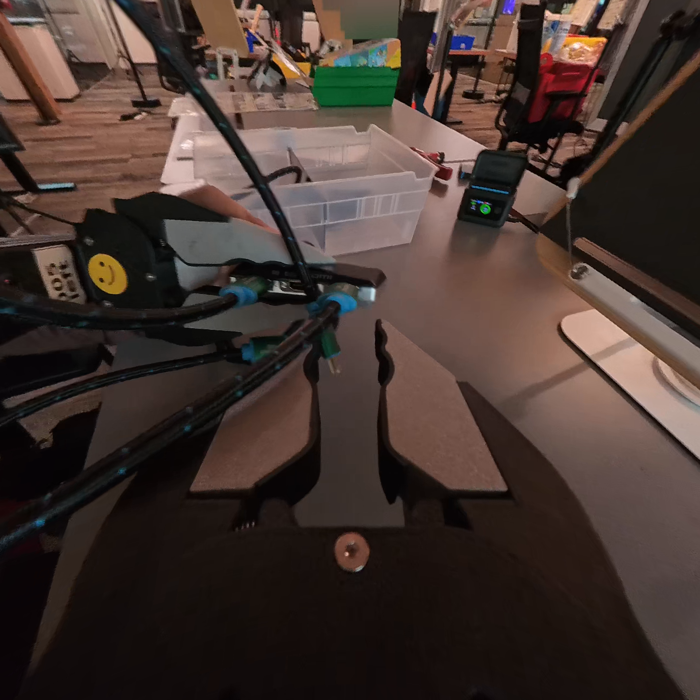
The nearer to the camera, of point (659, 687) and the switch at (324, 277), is point (659, 687).
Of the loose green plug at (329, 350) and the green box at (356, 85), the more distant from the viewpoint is the green box.
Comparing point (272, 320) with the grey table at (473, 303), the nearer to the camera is point (272, 320).
